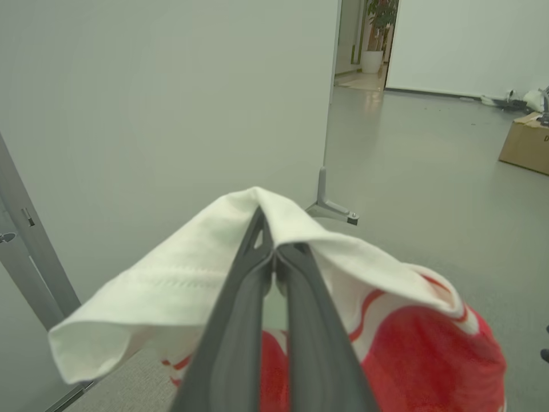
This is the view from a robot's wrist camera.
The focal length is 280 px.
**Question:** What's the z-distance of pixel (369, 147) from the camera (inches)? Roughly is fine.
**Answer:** approx. 82in

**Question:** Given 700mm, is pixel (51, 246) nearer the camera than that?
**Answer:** yes

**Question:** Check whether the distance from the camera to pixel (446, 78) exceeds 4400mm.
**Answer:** no

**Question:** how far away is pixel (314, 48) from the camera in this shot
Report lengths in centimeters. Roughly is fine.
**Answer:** approx. 90cm

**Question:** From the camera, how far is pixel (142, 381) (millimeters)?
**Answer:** approx. 348mm

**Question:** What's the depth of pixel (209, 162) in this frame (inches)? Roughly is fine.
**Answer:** approx. 28in

